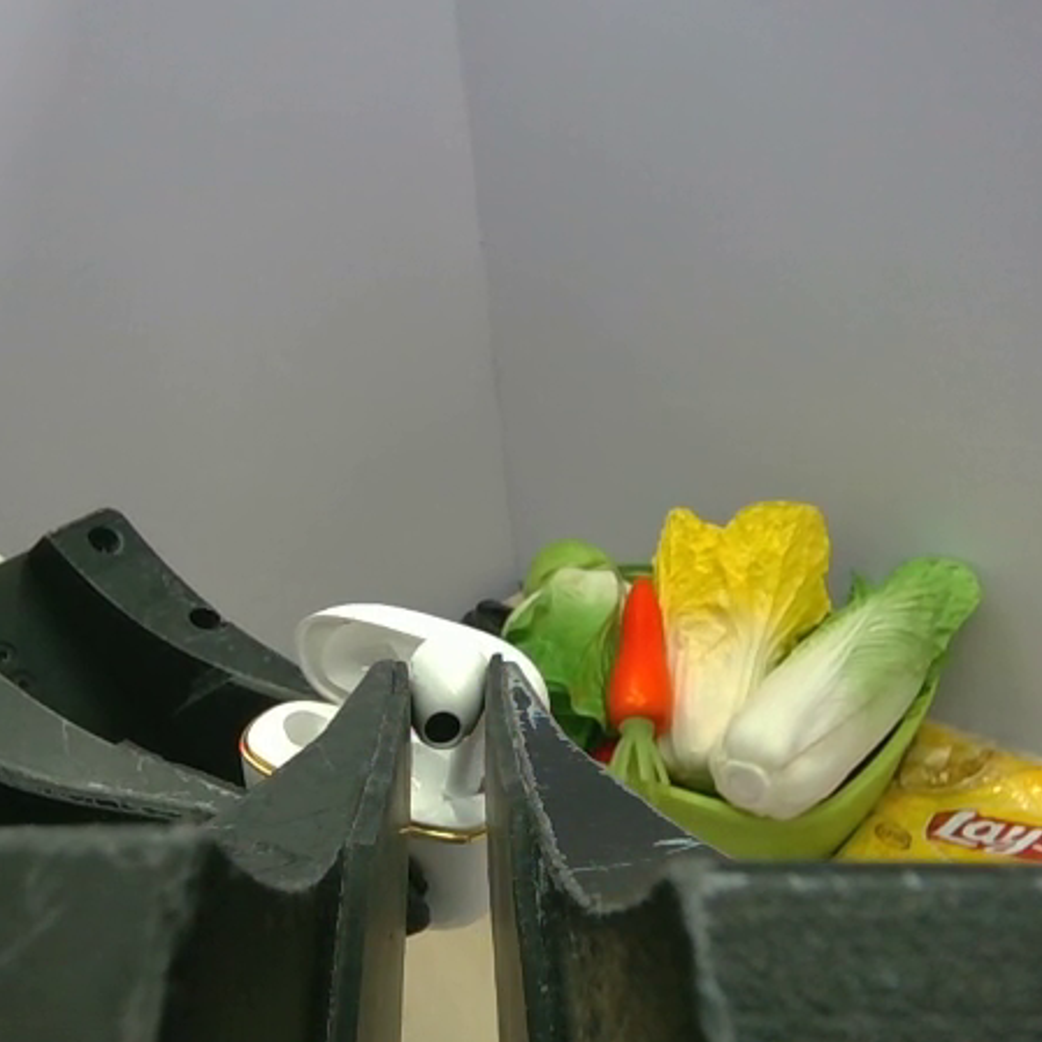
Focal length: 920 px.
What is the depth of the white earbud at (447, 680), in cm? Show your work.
Physical size ≈ 1.8 cm
Endpoints: (447, 639), (447, 748)
Apparent size = 748 - 639 = 109 px
Depth = focal length × physical size / apparent size = 920 × 1.8 / 109 = 15.2 cm
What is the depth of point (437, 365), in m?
0.962
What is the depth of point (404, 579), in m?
0.999
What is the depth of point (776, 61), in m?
0.665
